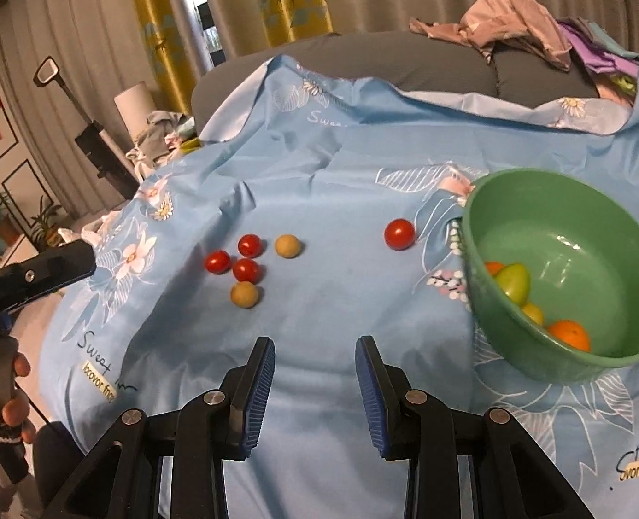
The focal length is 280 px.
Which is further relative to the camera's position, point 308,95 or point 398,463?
point 308,95

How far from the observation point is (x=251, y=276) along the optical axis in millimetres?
280

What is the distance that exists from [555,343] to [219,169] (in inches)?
21.18

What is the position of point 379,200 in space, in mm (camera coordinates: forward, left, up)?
(334, -73, 72)

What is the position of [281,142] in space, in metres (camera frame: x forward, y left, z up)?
(0.499, 0.070, 0.220)

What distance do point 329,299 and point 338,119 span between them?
46.4 centimetres

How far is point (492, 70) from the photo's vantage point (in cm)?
42.1

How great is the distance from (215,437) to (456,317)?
0.174 metres

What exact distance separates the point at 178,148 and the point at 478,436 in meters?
0.865

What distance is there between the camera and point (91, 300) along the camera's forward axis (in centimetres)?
32.0

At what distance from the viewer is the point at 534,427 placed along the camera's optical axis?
0.129 m

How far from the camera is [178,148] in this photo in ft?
2.304

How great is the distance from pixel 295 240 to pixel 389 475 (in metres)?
0.235

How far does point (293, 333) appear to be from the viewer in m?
0.236

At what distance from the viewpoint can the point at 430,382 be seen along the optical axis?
0.156 meters

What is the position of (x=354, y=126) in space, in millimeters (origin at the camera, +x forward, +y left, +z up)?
(534, -72, 273)

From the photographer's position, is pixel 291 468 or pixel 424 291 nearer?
pixel 291 468

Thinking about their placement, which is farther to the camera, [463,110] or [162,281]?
[463,110]

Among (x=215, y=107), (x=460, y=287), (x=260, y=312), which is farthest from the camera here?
(x=215, y=107)

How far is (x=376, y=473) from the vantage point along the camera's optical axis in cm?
14.0

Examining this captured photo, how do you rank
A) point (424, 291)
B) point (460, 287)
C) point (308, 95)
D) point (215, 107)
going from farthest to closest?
point (215, 107), point (308, 95), point (424, 291), point (460, 287)

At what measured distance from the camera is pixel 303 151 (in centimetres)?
42.1

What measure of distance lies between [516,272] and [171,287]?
1.023 feet
